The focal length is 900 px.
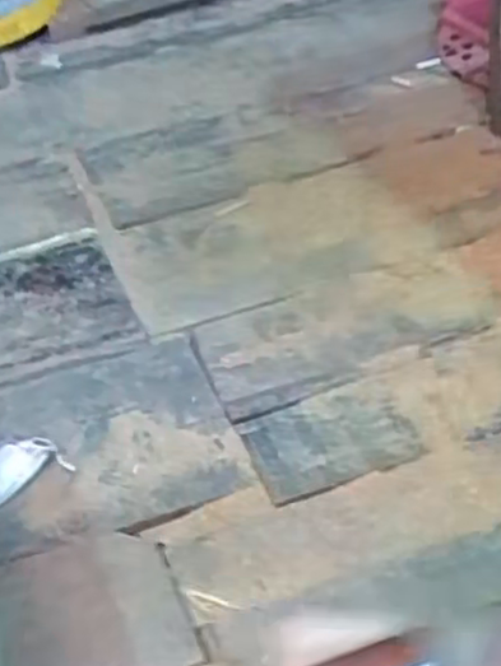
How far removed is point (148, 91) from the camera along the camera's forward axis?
1205mm

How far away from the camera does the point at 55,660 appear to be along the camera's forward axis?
0.636 meters

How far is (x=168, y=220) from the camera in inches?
40.34

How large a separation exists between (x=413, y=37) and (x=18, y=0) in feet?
1.772

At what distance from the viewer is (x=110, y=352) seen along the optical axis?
2.837 feet

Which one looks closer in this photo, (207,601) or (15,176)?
(207,601)

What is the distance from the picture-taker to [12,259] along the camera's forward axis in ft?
3.147

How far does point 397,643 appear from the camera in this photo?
1.027ft

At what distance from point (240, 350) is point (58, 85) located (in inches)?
22.03

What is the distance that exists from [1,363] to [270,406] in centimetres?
26.1

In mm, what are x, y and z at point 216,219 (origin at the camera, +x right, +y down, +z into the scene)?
(-41, -125, 1024)

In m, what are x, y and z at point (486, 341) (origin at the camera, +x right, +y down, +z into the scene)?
(0.218, 0.011, 0.874)

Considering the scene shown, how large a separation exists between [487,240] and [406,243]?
0.082 m

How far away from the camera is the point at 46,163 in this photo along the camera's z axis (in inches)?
43.37

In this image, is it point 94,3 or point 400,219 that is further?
point 94,3

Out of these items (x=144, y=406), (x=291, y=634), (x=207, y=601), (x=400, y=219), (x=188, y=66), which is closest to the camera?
(x=291, y=634)

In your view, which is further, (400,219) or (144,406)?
(400,219)

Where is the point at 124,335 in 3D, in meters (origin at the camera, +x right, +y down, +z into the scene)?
(-0.124, 0.003, 0.876)

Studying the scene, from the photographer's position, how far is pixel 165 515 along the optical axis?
2.436ft

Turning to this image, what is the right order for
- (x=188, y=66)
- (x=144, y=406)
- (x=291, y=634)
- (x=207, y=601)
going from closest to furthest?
(x=291, y=634) < (x=207, y=601) < (x=144, y=406) < (x=188, y=66)

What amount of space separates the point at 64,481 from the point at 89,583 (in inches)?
4.11

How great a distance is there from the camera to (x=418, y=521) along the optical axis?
737mm

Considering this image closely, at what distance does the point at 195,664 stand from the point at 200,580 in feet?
0.232
